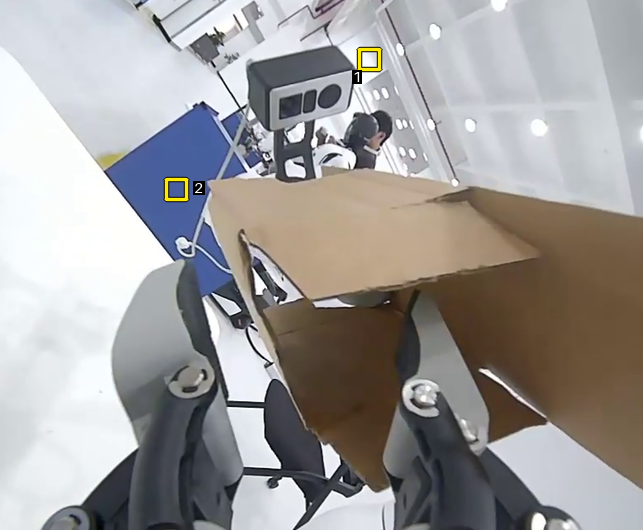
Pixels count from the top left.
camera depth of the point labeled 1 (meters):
7.95
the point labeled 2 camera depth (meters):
1.54
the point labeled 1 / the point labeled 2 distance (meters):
7.52
